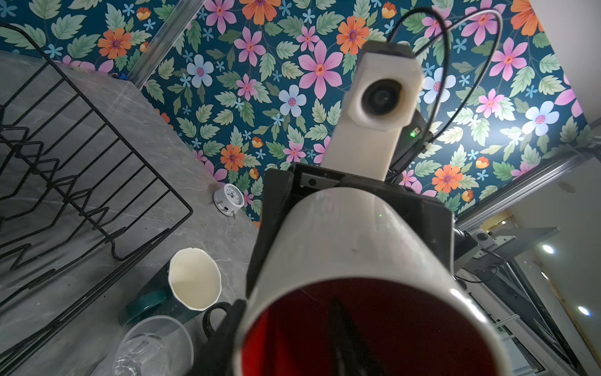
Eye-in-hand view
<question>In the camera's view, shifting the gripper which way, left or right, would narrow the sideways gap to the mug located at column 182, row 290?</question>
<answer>left</answer>
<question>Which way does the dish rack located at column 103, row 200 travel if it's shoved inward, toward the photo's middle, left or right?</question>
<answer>right</answer>
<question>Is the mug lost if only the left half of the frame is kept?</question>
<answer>no</answer>
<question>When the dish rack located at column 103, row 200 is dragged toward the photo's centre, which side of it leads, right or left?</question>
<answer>right</answer>
